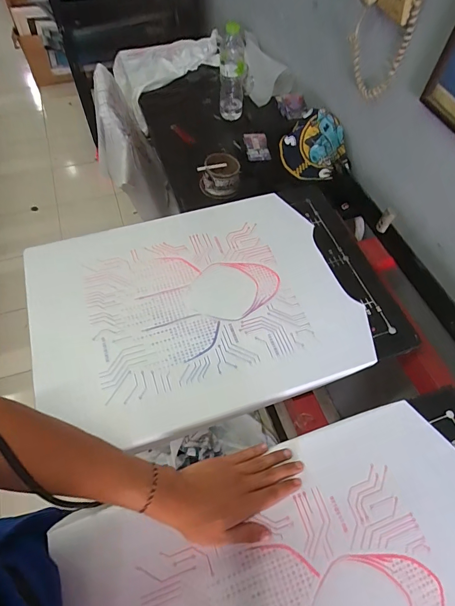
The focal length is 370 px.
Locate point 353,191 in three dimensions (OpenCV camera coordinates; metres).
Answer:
(0.307, -0.270, 0.906)

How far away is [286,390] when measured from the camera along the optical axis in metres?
0.561

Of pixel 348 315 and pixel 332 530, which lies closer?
pixel 332 530

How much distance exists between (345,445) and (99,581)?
0.346 metres

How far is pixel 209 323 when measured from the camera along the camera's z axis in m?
0.617

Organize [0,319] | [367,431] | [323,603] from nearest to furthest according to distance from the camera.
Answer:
[323,603], [367,431], [0,319]

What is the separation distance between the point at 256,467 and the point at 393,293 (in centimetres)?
46.5

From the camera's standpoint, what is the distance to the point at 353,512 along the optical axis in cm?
47.4

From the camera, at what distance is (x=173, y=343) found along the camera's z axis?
59.8 cm

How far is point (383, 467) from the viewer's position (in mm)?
505

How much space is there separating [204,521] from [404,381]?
1.647 ft

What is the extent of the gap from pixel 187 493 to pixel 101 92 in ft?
3.504

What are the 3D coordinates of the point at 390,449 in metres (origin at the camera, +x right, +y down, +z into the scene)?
(0.227, 0.204, 0.518)

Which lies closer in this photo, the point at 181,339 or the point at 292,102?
the point at 181,339

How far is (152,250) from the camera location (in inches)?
27.42

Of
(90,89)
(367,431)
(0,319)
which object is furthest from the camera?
(90,89)

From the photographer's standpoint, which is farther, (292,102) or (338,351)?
(292,102)

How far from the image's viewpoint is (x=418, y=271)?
67.8 cm

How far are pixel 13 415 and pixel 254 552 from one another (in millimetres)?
318

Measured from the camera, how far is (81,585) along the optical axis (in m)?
0.420

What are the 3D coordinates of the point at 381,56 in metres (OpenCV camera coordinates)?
(0.340, -0.543, 0.822)

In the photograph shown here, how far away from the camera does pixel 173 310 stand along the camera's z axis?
630mm

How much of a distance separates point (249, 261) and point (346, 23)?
3.362ft
